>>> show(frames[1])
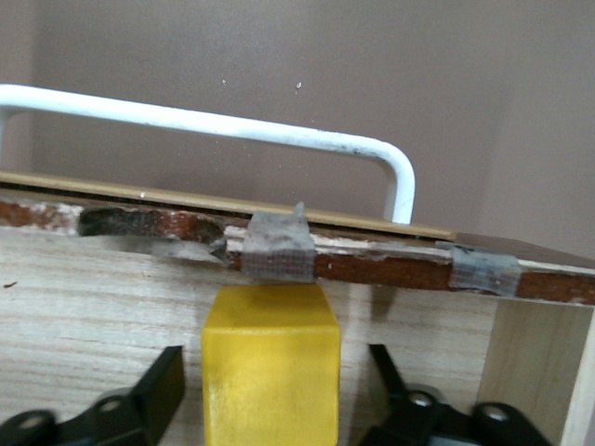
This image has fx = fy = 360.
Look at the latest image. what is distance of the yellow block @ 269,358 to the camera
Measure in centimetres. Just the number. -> 12.1
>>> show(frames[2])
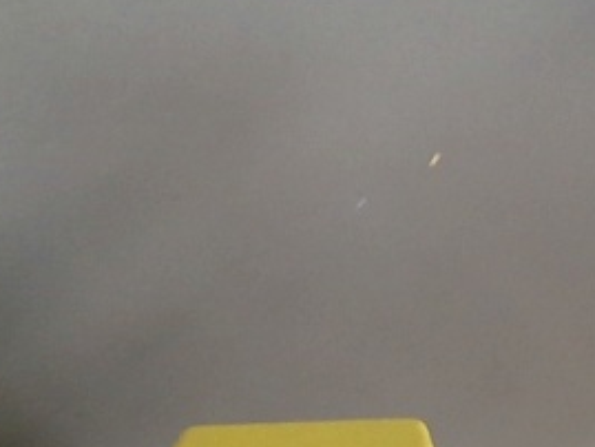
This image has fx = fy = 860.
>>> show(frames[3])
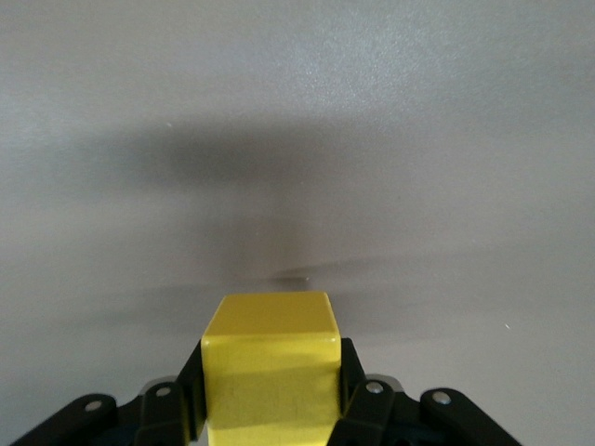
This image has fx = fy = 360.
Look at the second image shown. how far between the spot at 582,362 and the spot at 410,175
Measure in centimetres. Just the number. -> 16.3
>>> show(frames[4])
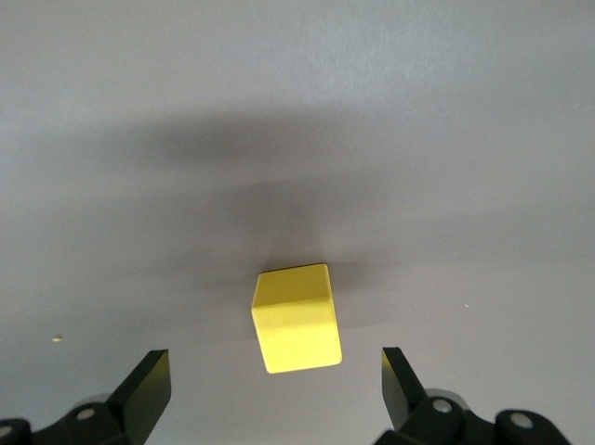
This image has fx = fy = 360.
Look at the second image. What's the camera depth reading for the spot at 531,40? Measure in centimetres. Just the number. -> 44.1
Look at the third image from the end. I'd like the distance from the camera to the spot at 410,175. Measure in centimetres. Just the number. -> 45.7
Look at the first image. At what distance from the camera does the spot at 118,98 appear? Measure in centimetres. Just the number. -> 26.1
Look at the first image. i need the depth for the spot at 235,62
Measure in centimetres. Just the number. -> 26.1
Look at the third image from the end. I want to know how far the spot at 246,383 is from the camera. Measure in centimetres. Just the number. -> 48.4
